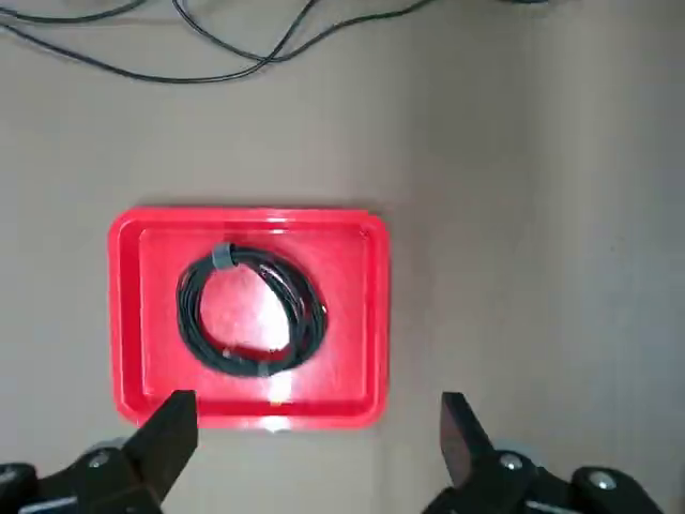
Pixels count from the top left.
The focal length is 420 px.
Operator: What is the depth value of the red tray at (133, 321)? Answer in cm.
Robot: About 51.9cm.
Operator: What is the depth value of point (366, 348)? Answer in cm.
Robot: About 53.4cm.
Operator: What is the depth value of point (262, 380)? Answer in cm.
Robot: About 54.0cm.
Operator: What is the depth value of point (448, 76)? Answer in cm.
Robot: About 51.1cm.
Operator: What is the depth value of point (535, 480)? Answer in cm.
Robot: About 9.0cm.
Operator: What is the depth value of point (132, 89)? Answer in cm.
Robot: About 51.5cm.
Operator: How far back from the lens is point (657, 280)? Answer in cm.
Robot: About 52.4cm from the camera.
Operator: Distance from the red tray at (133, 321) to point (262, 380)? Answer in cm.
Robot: I get 17.9cm.
